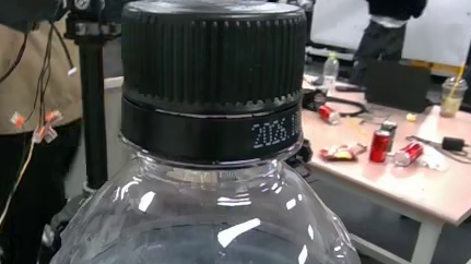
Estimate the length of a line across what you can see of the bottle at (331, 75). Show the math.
Real size ≈ 18.3 cm
Opposite edges: (331, 52), (331, 90)
Size in the image = 90 - 52 = 38 px
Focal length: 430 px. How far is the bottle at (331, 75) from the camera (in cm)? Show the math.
Distance from the camera = focal length * real size / size in the image = 430 * 18.3 / 38 = 207.1 cm
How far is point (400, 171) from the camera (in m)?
1.350
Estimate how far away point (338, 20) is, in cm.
595.6
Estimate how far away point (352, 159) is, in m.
1.408
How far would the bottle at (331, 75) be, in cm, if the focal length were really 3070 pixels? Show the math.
Distance from the camera = focal length * real size / size in the image = 3070 * 18.3 / 38 = 1478.4 cm
